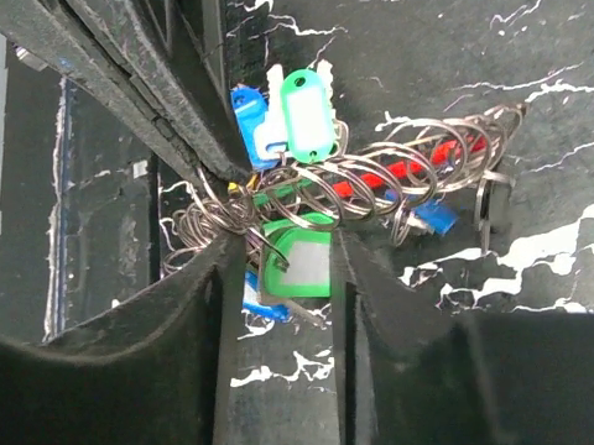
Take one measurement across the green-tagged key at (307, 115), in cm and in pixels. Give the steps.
Actual size ≈ 2.1 cm
Opposite edges: (285, 119), (329, 113)
Size in the image = √((329 − 285)² + (119 − 113)²) = 44 px
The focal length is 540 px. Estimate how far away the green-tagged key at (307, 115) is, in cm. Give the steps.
Distance = focal length × actual size / size in the image = 540 × 2.1 / 44 = 25.8 cm
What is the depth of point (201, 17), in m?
0.164
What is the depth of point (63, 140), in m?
0.331
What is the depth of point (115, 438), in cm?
6.1
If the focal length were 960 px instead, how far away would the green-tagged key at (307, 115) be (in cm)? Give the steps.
Distance = focal length × actual size / size in the image = 960 × 2.1 / 44 = 45.8 cm
